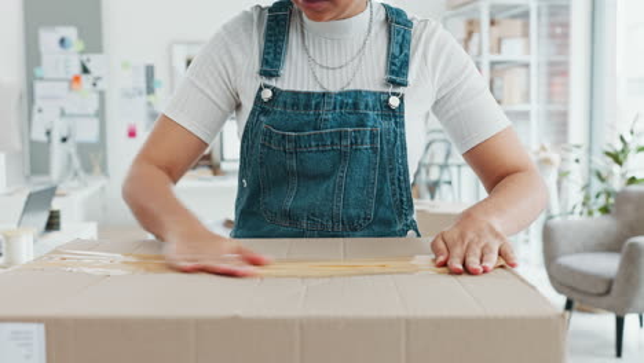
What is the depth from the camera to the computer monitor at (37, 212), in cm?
261.7
